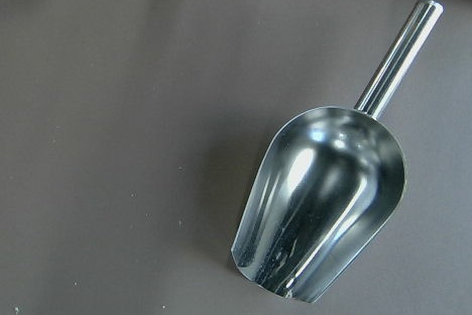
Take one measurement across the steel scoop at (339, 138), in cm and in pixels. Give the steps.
Actual span ≈ 8.3 cm
Endpoints: (302, 113), (404, 182)
Span in pixels = √((404 − 302)² + (182 − 113)²) = 123 px
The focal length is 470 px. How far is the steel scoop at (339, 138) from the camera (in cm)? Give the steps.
Distance from the camera = focal length × actual span / span in pixels = 470 × 8.3 / 123 = 31.7 cm
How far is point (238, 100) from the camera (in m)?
0.38
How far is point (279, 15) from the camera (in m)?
0.39
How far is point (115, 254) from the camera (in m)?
0.36
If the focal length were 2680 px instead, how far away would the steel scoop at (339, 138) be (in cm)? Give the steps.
Distance from the camera = focal length × actual span / span in pixels = 2680 × 8.3 / 123 = 180.8 cm
